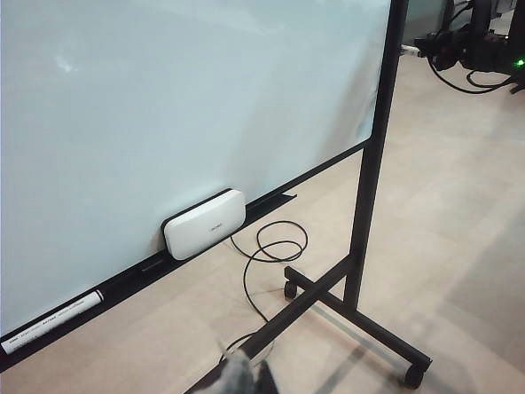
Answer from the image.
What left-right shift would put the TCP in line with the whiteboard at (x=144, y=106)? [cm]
Left by 15.8 centimeters.
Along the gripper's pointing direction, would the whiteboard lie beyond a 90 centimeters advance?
No.
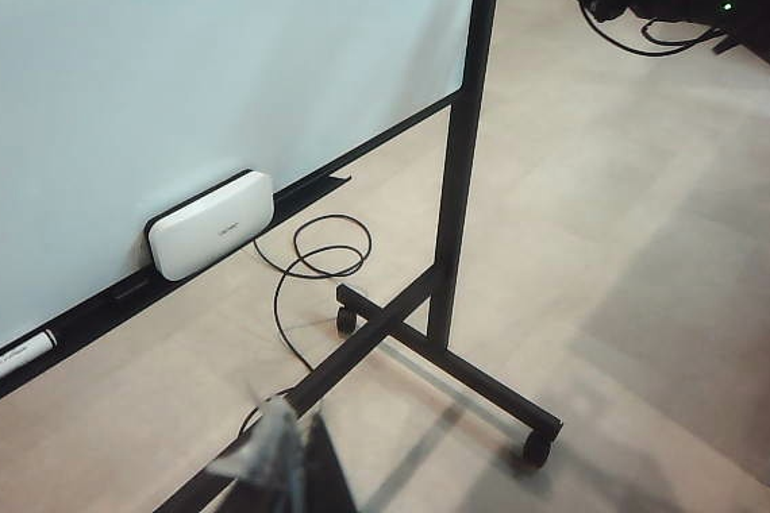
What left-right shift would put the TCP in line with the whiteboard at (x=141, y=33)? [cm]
Left by 15.9 centimeters.
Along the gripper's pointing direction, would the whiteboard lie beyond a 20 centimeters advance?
Yes.
